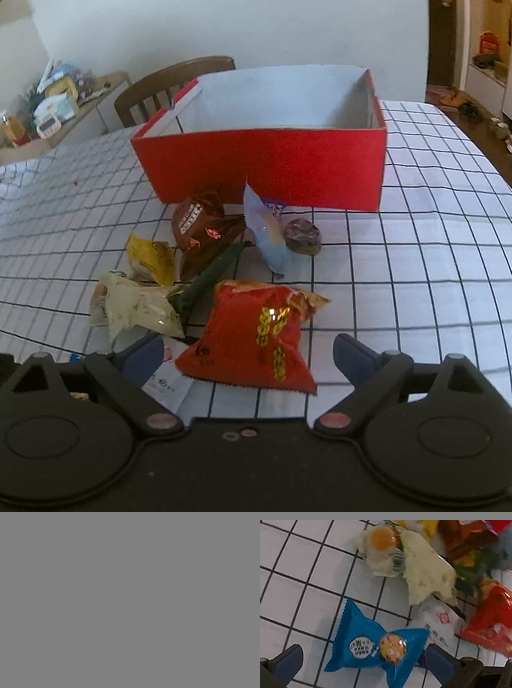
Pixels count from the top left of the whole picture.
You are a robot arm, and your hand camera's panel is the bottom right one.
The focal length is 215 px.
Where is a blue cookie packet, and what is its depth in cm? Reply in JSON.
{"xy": [376, 644], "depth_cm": 17.6}
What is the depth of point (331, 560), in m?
0.214
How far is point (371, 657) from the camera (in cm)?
17.5
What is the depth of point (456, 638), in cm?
23.0
